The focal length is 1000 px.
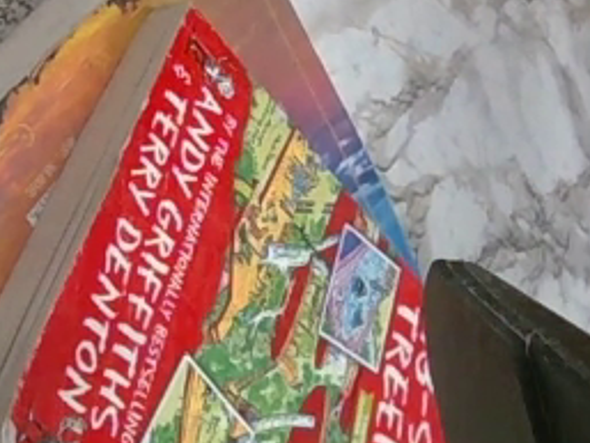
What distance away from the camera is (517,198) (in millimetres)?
568

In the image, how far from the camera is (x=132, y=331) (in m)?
0.245

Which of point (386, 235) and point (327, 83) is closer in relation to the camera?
point (327, 83)

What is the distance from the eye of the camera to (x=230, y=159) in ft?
0.918

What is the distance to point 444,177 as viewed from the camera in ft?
1.616

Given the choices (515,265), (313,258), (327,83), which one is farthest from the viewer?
(515,265)

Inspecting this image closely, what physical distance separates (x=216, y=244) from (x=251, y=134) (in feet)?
0.117

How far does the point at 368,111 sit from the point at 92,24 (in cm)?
19.8

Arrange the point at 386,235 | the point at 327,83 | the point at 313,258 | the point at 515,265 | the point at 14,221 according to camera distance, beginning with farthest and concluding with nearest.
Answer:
1. the point at 515,265
2. the point at 386,235
3. the point at 327,83
4. the point at 313,258
5. the point at 14,221

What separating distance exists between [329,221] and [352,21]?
139 millimetres

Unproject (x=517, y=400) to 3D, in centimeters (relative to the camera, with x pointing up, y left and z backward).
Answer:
(-1.9, -2.4, -11.3)

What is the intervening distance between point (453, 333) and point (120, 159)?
12.6 cm

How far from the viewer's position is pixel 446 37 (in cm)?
50.5

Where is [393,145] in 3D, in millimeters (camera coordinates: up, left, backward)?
(35, -43, -453)

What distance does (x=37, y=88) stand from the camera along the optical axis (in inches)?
9.65

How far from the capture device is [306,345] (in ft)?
1.007

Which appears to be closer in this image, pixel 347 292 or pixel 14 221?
pixel 14 221

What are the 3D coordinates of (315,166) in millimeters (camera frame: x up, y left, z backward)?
(18, -6, -314)

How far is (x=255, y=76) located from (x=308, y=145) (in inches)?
1.10

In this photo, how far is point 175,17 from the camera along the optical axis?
267 millimetres

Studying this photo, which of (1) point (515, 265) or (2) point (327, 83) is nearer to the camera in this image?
(2) point (327, 83)

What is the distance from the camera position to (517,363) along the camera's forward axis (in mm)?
112

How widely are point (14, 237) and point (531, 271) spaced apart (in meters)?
0.395
